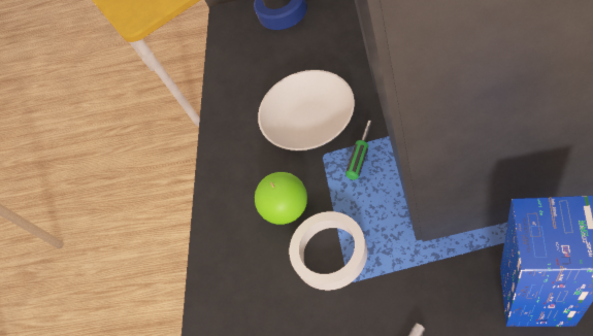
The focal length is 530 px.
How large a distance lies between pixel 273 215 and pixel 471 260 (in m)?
0.27

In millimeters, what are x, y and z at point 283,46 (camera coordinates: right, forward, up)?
(-24, 947, 216)

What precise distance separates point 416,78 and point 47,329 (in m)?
1.63

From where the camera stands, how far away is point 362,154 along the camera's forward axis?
76.7 cm

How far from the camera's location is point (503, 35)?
1.264 ft

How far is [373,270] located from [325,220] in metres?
0.09

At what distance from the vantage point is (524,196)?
61.6cm

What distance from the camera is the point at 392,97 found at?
1.439 ft

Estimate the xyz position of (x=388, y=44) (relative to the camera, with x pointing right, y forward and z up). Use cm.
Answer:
(6.7, 38.2, 9.0)

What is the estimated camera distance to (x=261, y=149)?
0.84 m

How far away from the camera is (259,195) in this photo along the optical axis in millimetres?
727

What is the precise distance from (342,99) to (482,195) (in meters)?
0.31

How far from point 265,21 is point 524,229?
0.64 meters

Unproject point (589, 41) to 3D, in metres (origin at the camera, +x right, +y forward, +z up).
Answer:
(0.233, 0.400, 0.101)

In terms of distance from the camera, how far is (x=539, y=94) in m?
0.45

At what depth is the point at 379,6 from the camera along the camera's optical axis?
35.6 centimetres

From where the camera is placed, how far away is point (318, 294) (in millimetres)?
697
